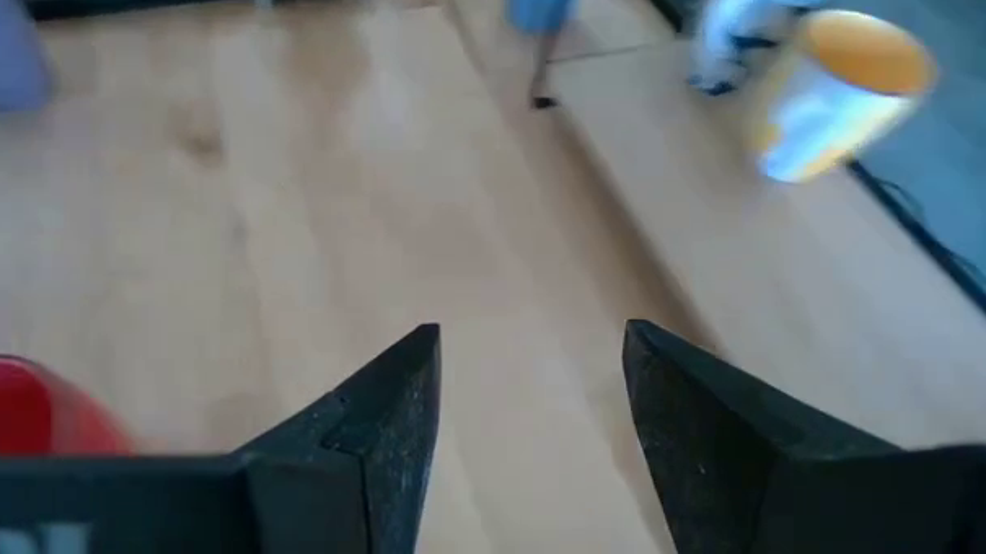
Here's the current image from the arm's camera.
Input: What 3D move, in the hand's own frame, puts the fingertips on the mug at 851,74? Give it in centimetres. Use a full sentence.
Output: It's 24.7 centimetres right, 4.9 centimetres up and 29.4 centimetres forward in the gripper's frame.
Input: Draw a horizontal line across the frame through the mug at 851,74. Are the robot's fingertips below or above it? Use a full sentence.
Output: In the frame, the robot's fingertips are below the mug at 851,74.
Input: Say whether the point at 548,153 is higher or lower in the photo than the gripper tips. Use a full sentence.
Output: In the photo, the point at 548,153 appears higher than the gripper tips.
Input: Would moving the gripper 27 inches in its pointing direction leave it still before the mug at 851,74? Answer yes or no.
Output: No
